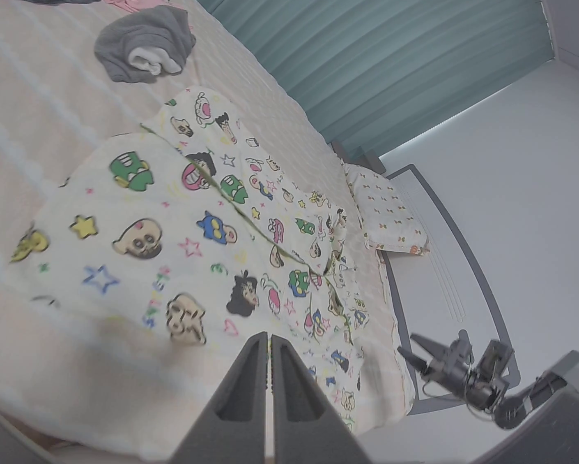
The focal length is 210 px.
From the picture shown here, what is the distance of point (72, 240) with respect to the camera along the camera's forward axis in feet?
0.383

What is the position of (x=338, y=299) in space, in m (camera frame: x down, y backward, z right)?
(0.136, -0.419, 0.100)

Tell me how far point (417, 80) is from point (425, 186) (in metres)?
0.822

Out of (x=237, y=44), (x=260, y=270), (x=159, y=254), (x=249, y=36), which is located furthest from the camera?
(x=249, y=36)

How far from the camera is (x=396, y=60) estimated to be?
116.8cm

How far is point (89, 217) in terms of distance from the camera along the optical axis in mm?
132

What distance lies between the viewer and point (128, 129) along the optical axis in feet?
0.649

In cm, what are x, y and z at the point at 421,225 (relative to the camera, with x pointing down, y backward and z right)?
(-3.6, -113.2, 76.3)

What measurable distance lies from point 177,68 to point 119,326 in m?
0.434

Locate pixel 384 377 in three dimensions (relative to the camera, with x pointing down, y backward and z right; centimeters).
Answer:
(42.4, -52.9, 28.7)

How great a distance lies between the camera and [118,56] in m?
0.190

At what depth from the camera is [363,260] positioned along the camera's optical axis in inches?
29.67

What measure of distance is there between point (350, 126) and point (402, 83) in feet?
1.750

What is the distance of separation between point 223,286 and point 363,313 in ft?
1.278

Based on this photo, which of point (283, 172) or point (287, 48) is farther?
point (287, 48)

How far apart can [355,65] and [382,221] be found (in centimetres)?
111.7

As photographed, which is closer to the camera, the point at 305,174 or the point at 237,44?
the point at 305,174

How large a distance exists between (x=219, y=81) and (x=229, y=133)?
0.246 metres

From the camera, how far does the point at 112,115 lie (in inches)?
7.21

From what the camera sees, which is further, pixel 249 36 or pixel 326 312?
pixel 249 36

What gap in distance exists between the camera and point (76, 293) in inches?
4.26

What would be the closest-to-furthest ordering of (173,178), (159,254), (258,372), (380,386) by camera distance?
(258,372), (159,254), (173,178), (380,386)

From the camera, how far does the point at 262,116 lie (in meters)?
0.580
